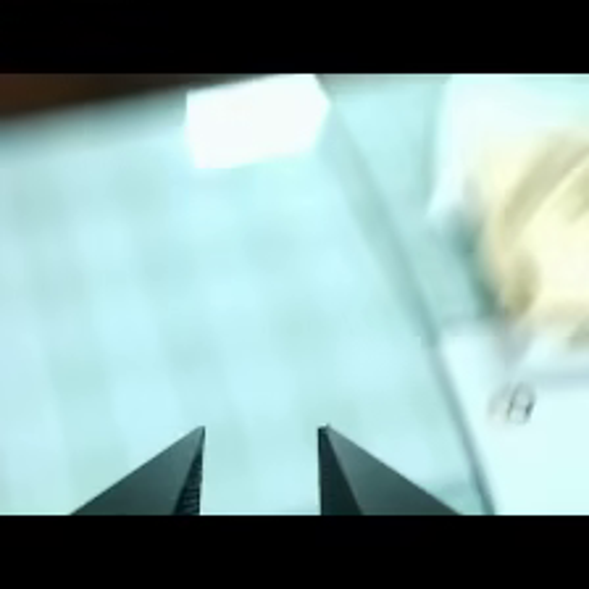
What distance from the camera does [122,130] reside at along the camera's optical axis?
50.6cm

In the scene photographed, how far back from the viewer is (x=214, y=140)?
50.7cm

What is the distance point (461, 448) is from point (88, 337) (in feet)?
0.922

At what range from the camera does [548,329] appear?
0.439 metres

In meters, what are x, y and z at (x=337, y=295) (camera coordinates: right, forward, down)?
(0.064, 0.467, -0.025)

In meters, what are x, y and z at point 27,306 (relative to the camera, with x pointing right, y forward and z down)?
(-0.173, 0.457, -0.017)

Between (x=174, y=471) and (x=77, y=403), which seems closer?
(x=174, y=471)

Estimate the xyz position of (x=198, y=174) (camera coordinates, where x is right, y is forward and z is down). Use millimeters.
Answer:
(-47, 496, -126)

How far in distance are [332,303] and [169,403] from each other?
0.145 m

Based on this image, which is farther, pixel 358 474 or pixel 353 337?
pixel 353 337

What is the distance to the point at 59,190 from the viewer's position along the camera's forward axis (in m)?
0.492

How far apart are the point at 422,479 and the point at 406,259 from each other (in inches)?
6.76

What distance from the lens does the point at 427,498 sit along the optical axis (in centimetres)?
13.9

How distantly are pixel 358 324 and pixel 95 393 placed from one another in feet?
0.659

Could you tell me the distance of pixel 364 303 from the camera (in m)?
0.465

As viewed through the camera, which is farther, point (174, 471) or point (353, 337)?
point (353, 337)

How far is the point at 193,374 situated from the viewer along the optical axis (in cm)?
43.8

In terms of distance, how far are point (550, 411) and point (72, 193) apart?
1.327ft

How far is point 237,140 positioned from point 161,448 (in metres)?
0.261

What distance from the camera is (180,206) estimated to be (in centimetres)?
48.7

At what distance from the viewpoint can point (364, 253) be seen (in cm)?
48.0
